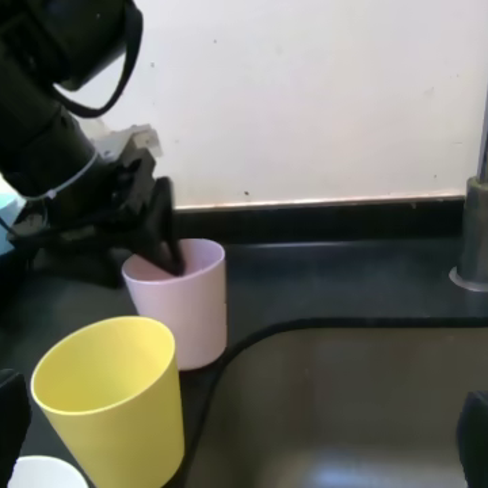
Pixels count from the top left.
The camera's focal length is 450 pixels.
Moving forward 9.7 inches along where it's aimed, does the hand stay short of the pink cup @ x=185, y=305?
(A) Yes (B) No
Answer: B
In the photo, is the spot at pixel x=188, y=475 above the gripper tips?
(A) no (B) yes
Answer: A
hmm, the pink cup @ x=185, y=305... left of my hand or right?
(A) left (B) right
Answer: A
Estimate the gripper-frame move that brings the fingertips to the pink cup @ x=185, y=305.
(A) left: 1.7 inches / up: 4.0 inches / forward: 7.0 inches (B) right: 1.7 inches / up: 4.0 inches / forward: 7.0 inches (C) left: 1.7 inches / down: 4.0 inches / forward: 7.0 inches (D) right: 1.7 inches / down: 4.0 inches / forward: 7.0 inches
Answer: C
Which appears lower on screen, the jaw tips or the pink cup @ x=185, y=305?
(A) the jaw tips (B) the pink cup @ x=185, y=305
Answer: A
